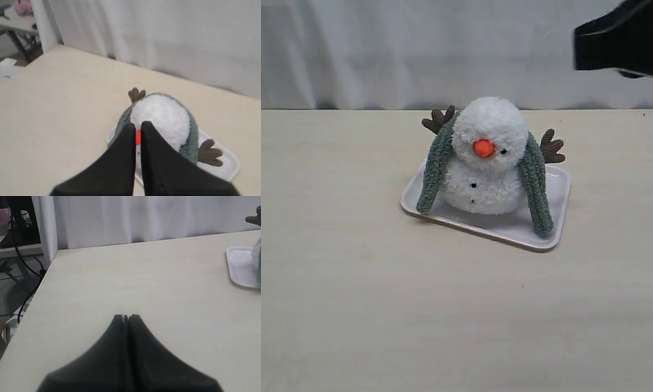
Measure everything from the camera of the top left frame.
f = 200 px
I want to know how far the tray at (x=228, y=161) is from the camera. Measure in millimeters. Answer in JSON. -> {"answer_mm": 438}
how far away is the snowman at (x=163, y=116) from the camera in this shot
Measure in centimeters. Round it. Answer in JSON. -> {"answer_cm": 31}
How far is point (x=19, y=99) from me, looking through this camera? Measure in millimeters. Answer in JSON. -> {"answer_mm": 638}
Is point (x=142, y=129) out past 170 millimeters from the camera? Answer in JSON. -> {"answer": false}
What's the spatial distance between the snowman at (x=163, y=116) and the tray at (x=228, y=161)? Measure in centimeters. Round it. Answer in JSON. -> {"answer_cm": 24}
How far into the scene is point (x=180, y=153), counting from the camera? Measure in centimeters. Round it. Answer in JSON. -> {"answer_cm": 34}
